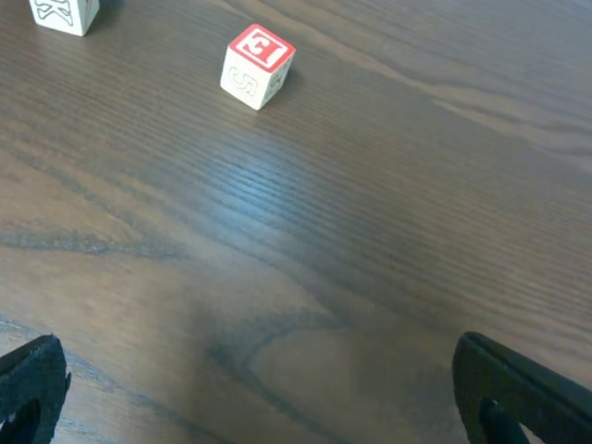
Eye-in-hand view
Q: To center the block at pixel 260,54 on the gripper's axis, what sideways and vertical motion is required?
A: right: 3mm; up: 63mm
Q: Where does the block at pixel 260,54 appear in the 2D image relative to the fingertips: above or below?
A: above
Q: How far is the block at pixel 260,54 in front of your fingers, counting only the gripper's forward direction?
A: 167mm
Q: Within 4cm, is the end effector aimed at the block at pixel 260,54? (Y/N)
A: N
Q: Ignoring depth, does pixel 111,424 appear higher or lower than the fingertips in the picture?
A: lower
